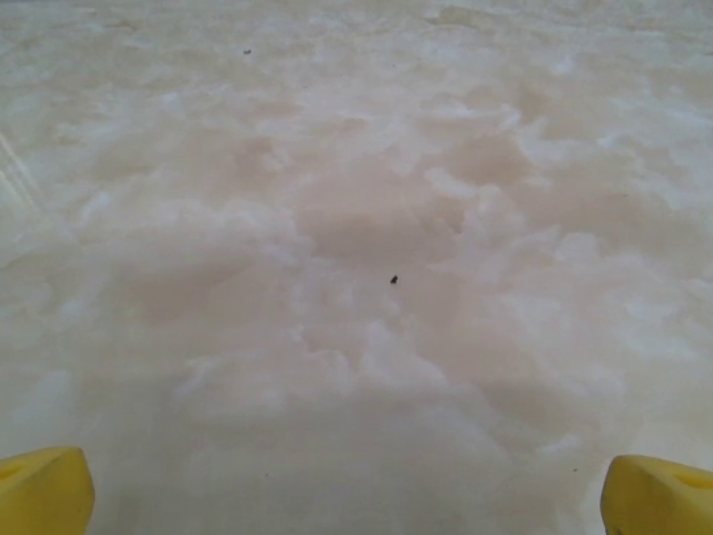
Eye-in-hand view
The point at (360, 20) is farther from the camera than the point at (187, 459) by 183 mm.
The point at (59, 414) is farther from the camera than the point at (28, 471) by 86 mm.
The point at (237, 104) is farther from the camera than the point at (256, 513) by 133 mm.
